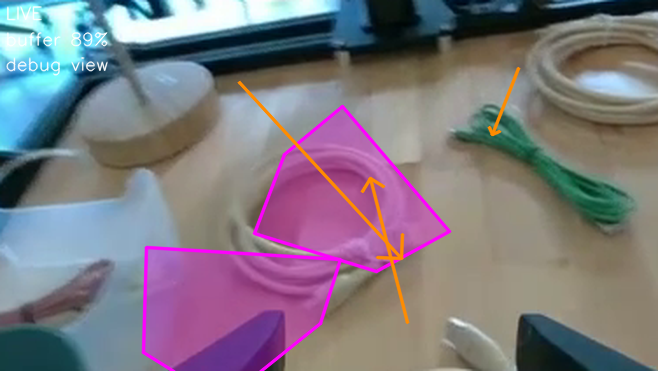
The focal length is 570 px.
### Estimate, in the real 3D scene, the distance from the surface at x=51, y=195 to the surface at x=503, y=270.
roughly 42.3 centimetres

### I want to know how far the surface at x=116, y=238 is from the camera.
roughly 47.4 centimetres

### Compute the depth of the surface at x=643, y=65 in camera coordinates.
roughly 50.2 centimetres

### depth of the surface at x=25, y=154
roughly 56.1 centimetres

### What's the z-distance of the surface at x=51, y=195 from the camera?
roughly 54.8 centimetres

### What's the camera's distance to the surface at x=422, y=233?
roughly 40.9 centimetres

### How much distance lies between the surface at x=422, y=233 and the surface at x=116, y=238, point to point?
roughly 25.4 centimetres

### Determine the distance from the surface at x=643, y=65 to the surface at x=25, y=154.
roughly 58.1 centimetres

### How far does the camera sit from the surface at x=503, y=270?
roughly 36.9 centimetres

